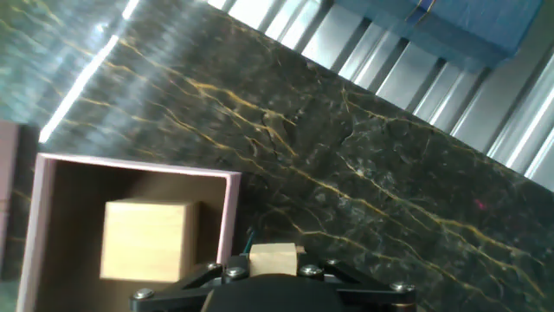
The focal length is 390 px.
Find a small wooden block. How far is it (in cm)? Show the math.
Location: (149, 243)
Endpoints: (103, 237), (195, 243)
Size in the image = sqrt((195 - 103)**2 + (243 - 237)**2) = 92 px
Real size ~ 7.2 cm
Depth = focal length * real size / size in the image = 390 * 7.2 / 92 = 30.5 cm
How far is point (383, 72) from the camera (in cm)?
36.9
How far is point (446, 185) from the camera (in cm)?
36.2
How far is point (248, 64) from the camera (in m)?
0.37
